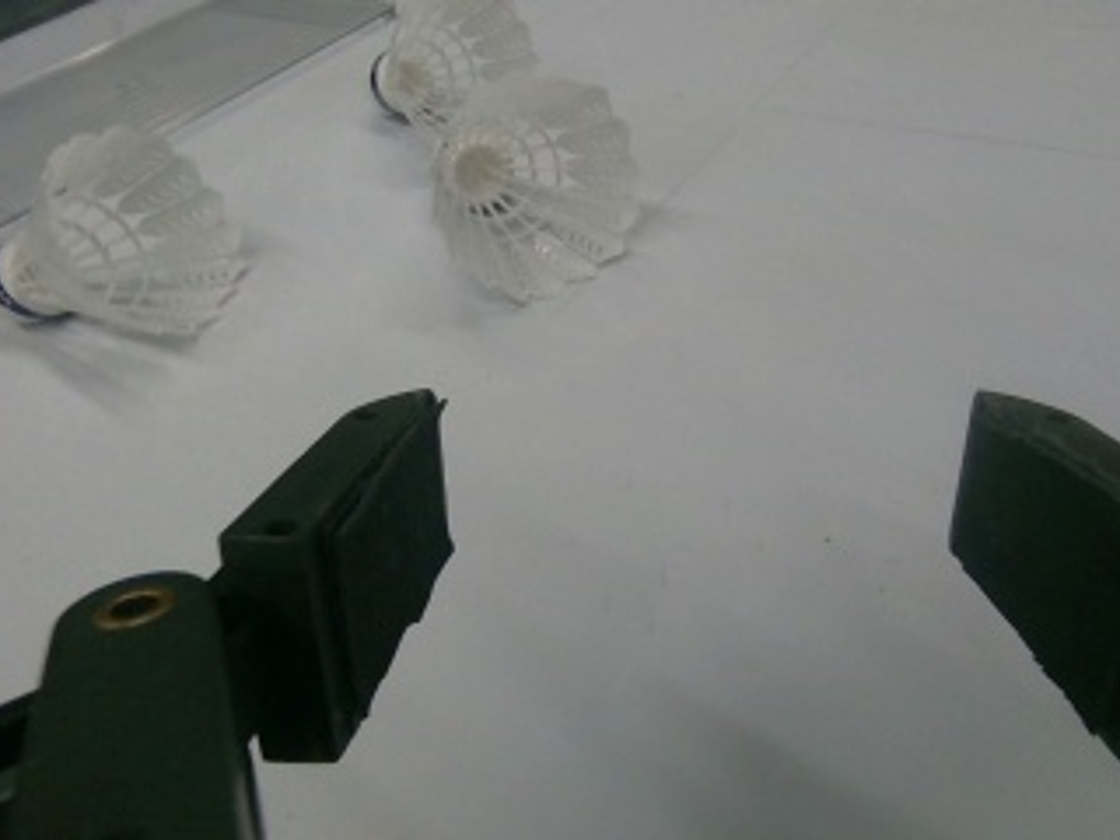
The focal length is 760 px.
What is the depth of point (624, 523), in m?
0.171
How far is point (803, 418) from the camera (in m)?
0.185
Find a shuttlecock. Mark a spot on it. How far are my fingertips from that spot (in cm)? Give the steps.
Where the fingertips would meet: at (698, 478), depth ≈ 11.2 cm
Shuttlecock: at (117, 257), depth ≈ 25.5 cm
Ahead = object depth - fingertip depth = 25.5 - 11.2 = 14.3 cm
Right of the fingertips ≈ -18.5 cm
Down from the fingertips ≈ -6.4 cm
Total distance = √(ahead² + right² + down²) = √(14.3² + (-18.5)² + (-6.4)²) = 24.2 cm
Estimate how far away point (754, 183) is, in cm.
25.9
